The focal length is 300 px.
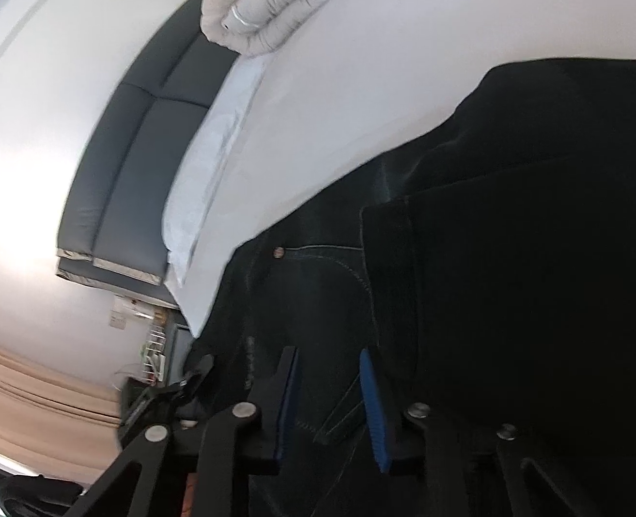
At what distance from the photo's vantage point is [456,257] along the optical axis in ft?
0.359

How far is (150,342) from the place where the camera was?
1.253m

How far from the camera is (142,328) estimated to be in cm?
129.5

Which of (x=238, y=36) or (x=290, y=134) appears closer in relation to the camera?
(x=290, y=134)

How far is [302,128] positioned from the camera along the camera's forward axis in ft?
1.445

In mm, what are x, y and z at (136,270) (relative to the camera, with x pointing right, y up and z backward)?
(-812, -43, -1144)

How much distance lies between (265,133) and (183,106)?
1.029m

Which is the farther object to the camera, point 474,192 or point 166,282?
point 166,282

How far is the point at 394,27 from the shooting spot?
300 mm

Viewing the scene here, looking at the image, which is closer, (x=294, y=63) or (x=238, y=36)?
(x=294, y=63)

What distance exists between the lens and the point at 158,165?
1218mm

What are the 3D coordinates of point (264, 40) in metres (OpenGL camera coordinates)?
(-0.222, 0.876, -0.940)

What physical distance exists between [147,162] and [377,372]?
147.2 centimetres

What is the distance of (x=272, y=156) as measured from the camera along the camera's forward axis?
0.517 m

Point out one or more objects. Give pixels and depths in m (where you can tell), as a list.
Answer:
- white pillow (212, 174): 0.979 m
- dark grey headboard (135, 145): 1.170 m
- pants (547, 256)

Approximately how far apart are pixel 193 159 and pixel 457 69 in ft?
3.627

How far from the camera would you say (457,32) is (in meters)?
0.204

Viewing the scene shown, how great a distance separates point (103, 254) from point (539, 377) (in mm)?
1451
